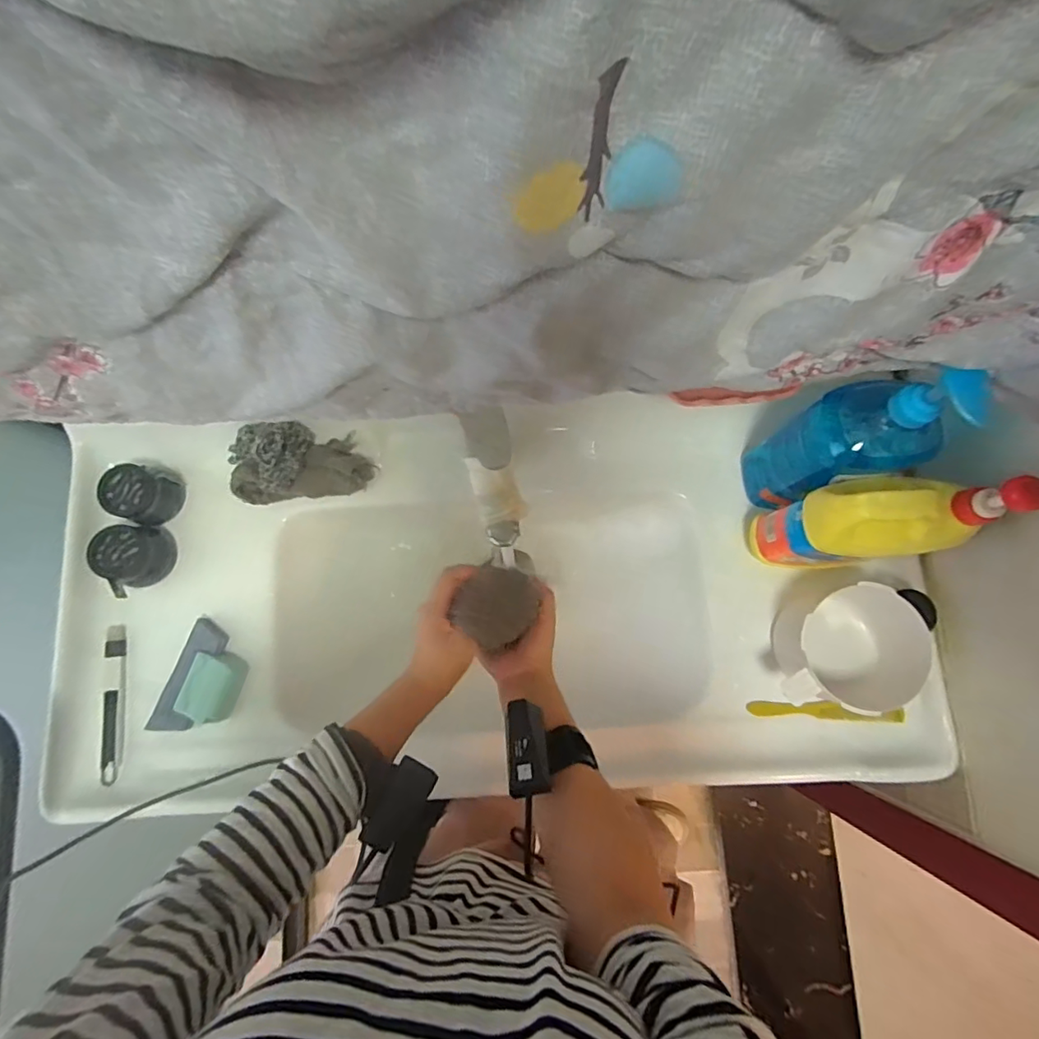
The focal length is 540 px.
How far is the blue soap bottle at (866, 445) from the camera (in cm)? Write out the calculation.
Opposite edges: (741, 466), (991, 396)
Real span ≈ 26.1 cm
Span in the image = √((991 − 741)² + (466 − 396)²) = 260 px
Depth = focal length × real span ÷ span in the image = 540 × 26.1 ÷ 260 = 54.2 cm
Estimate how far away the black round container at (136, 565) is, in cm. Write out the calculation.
Opposite edges: (85, 558), (177, 558)
Real span ≈ 11.2 cm
Span in the image = 177 − 85 = 92 px
Depth = focal length × real span ÷ span in the image = 540 × 11.2 ÷ 92 = 65.7 cm
